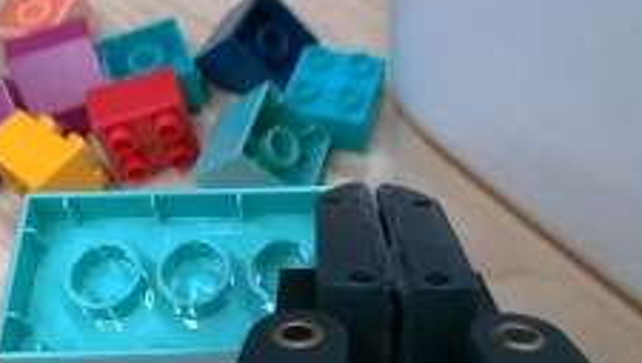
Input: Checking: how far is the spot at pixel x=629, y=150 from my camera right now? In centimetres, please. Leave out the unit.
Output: 14.6
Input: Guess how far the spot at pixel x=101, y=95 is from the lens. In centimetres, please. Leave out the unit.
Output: 21.3
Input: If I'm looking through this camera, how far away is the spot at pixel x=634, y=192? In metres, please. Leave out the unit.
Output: 0.152
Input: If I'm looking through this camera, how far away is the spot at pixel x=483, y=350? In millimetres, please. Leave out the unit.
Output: 70
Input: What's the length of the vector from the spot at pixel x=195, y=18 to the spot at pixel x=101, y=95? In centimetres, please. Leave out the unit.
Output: 8.3
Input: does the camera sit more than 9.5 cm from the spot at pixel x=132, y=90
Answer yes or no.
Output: yes
